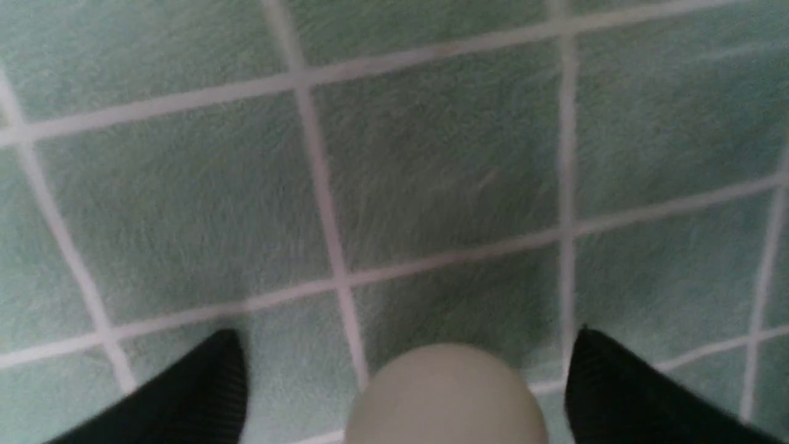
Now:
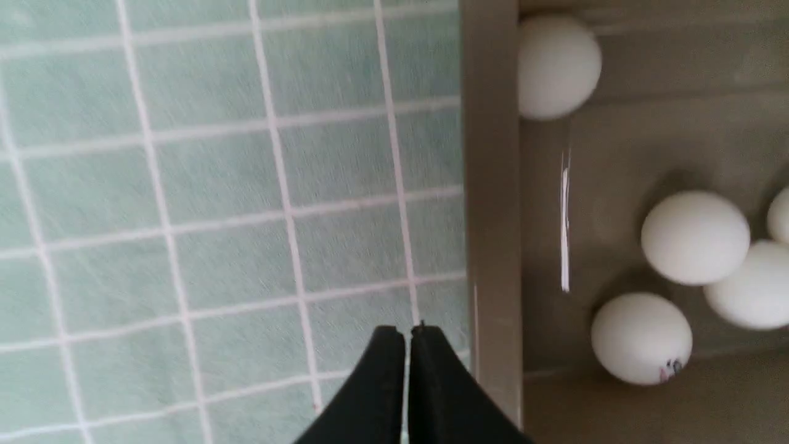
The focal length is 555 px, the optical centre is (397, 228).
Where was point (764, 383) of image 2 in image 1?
out of view
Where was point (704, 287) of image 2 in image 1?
out of view
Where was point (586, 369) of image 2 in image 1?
out of view
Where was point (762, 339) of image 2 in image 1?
out of view
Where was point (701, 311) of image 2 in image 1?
out of view
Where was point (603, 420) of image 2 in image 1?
out of view
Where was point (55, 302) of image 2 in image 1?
out of view
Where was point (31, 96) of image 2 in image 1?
out of view
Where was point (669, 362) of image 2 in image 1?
out of view
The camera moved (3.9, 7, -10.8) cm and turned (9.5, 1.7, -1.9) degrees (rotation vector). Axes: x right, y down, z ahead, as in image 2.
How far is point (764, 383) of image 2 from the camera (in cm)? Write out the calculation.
Same point in image 1: out of view, so can't triangulate
Depth: about 24.5 cm
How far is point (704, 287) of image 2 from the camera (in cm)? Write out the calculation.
Same point in image 1: out of view, so can't triangulate
Depth: about 24.1 cm
